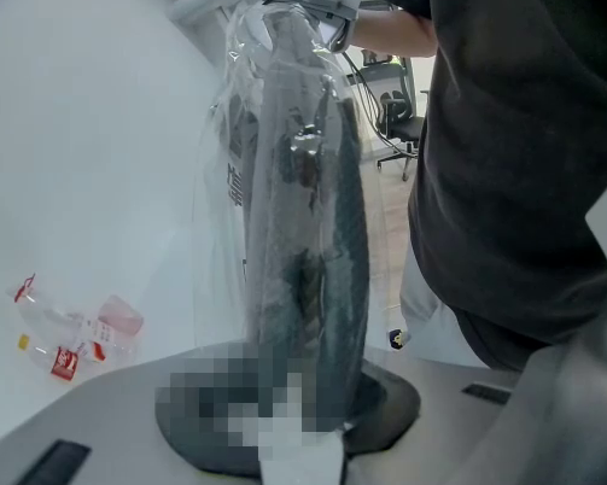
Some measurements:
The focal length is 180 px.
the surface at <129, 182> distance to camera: 421 millimetres
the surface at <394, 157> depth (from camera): 1979 millimetres
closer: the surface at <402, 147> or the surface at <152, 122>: The surface at <152, 122>
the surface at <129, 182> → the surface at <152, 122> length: 338 millimetres
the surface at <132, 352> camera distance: 277 millimetres
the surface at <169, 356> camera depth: 255 millimetres
